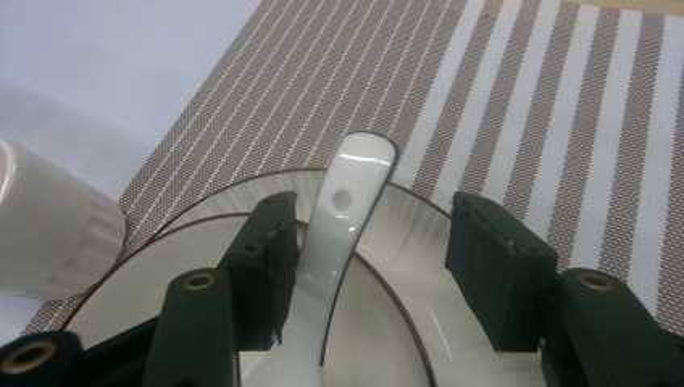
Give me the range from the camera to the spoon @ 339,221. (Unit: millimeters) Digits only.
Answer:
87
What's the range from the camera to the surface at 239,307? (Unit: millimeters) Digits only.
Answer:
73
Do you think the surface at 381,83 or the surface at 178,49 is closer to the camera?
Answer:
surface at 381,83
